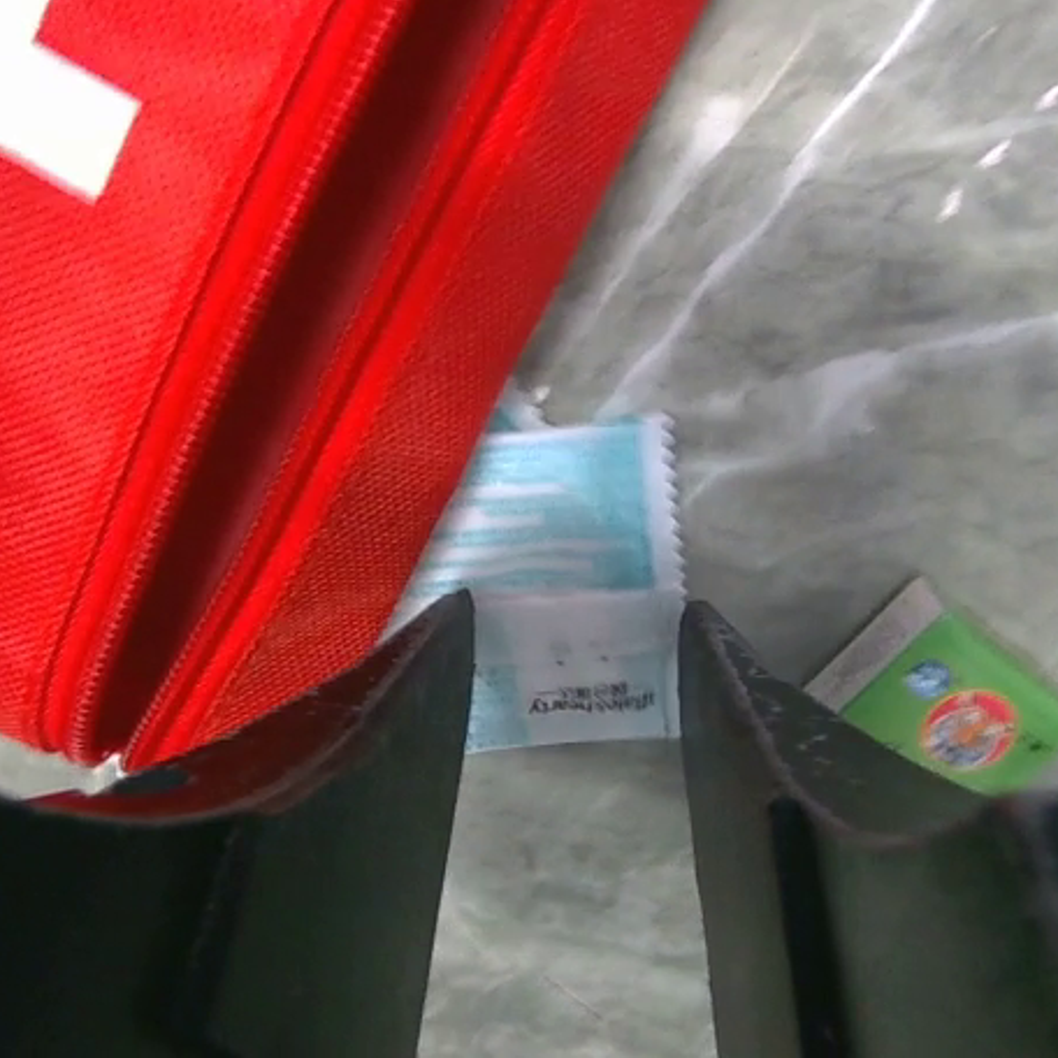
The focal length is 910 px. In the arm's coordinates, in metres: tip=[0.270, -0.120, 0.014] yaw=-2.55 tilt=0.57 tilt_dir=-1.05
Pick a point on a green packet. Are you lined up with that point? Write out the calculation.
Green packet: pixel (922, 680)
Spot straight below the gripper: (575, 610)
Error right in the picture ≈ 0.054 m
Error up in the picture ≈ -0.006 m
Picture right, in the arm's axes = (cos(yaw), sin(yaw)) = (cos(-2.55), sin(-2.55)) = (-0.830, -0.558)
Picture up, in the arm's axes = (-sin(yaw), cos(yaw)) = (0.558, -0.830)
Move = error right × picture right + error up × picture up = 0.054 × (-0.830, -0.558) + (-0.006) × (0.558, -0.830) = (-0.048, -0.025) m
Goal = tip + move = (0.270, -0.120) + (-0.048, -0.025) = (0.222, -0.145) m
Distance to move = √((-0.048)² + (-0.025)²) = 0.054 m
Lined up (within 0.02 m)? 0.054 ≥ 0.02, so no
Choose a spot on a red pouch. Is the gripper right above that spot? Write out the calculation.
Red pouch: pixel (230, 216)
Spot straight below the gripper: (575, 610)
Error right in the picture ≈ -0.037 m
Error up in the picture ≈ 0.063 m
Picture right, in the arm's axes = (cos(yaw), sin(yaw)) = (cos(-2.55), sin(-2.55)) = (-0.830, -0.558)
Picture up, in the arm's axes = (-sin(yaw), cos(yaw)) = (0.558, -0.830)
Move = error right × picture right + error up × picture up = -0.037 × (-0.830, -0.558) + 0.063 × (0.558, -0.830) = (0.066, -0.032) m
Goal = tip + move = (0.270, -0.120) + (0.066, -0.032) = (0.336, -0.152) m
Distance to move = √(0.066² + (-0.032)²) = 0.073 m
Lined up (within 0.02 m)? 0.073 ≥ 0.02, so no
